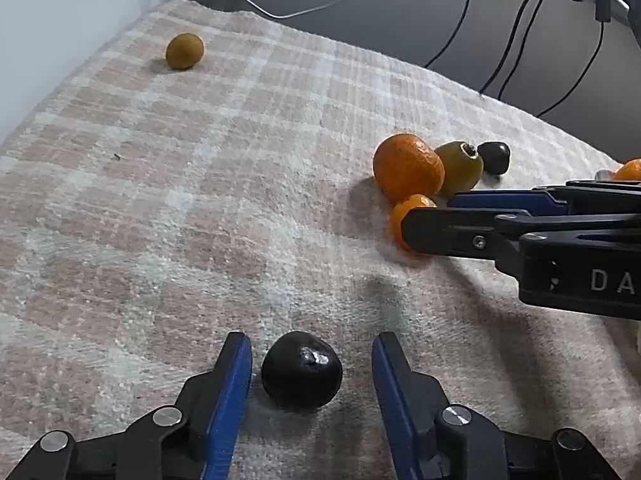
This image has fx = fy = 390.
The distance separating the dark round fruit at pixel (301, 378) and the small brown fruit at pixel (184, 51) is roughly 22 centimeters.
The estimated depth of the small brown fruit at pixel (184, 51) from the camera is 23 centimeters.
